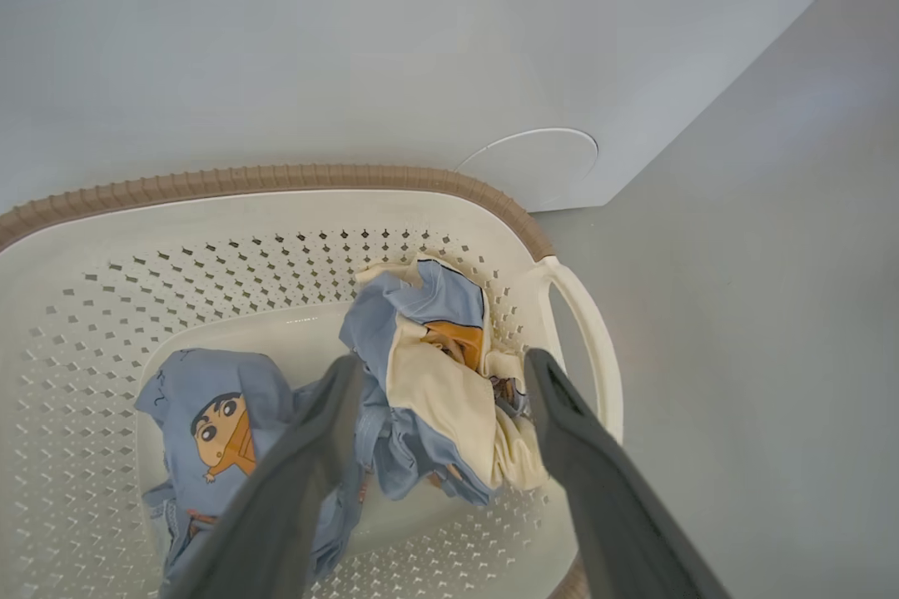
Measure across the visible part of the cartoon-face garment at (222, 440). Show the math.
Physical size ≈ 3.8 cm
Opposite edges: (214, 398), (228, 467)
Size in pixels = √((228 − 214)² + (467 − 398)²) = 70 px
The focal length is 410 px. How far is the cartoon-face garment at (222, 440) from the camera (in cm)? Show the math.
Depth = focal length × physical size ÷ size in pixels = 410 × 3.8 ÷ 70 = 22.3 cm
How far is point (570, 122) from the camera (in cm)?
23.5
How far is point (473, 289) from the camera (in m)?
0.247
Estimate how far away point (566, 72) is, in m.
0.192
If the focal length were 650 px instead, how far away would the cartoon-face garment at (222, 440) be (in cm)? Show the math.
Depth = focal length × physical size ÷ size in pixels = 650 × 3.8 ÷ 70 = 35.3 cm
